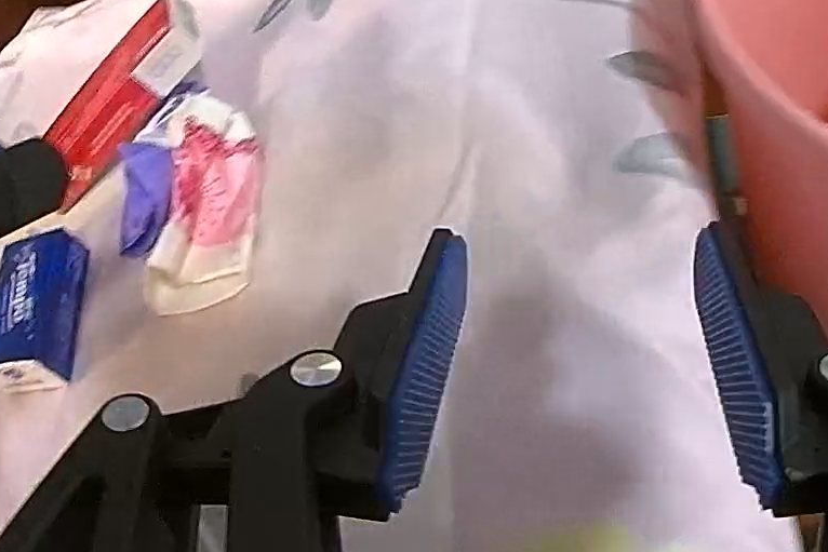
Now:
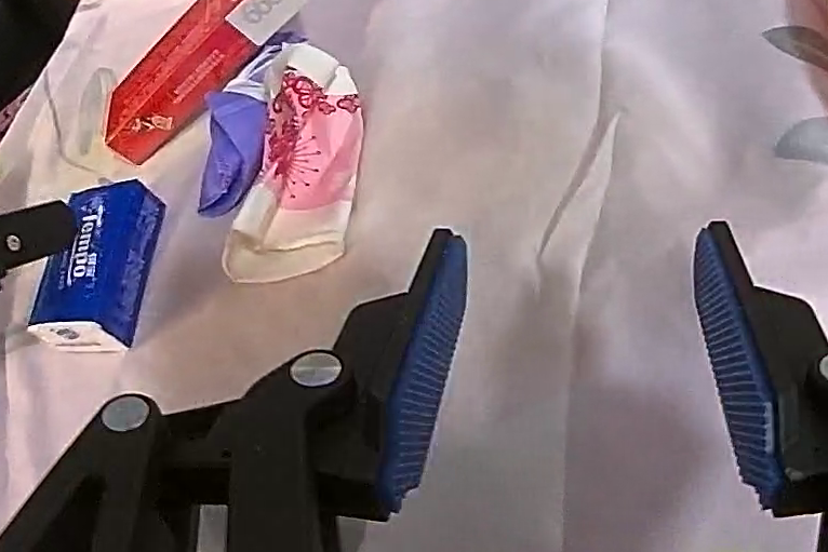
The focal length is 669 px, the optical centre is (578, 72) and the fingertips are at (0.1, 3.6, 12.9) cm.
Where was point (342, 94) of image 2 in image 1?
[239, 138]
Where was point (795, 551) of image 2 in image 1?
[661, 518]
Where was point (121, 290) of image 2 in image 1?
[57, 329]
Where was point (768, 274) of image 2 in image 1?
[610, 279]
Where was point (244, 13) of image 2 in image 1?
[149, 67]
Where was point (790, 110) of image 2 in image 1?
[630, 129]
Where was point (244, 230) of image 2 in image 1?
[160, 267]
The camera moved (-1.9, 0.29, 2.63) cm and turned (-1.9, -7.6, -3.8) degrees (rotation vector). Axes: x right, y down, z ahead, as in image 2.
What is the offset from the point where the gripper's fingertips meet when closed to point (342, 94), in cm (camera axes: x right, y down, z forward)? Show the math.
In image 1: (239, 138)
Lens distortion: too large to triangulate
Depth by eye ≈ 25.1 cm
Right of the camera ≈ -9.3 cm
Down from the camera ≈ 0.9 cm
Offset = (right, down, depth) - fingertips = (-9.3, 0.9, 25.1) - (0.1, 3.6, 12.9) = (-9.4, -2.7, 12.2) cm
Would the fingertips close on that exact spot? no
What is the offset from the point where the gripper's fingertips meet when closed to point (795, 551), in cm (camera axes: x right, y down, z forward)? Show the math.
In image 1: (661, 518)
Lens distortion: too large to triangulate
Depth by eye ≈ 11.6 cm
Right of the camera ≈ 4.9 cm
Down from the camera ≈ 10.8 cm
Offset = (right, down, depth) - fingertips = (4.9, 10.8, 11.6) - (0.1, 3.6, 12.9) = (4.8, 7.2, -1.3) cm
Would the fingertips close on that exact spot? no
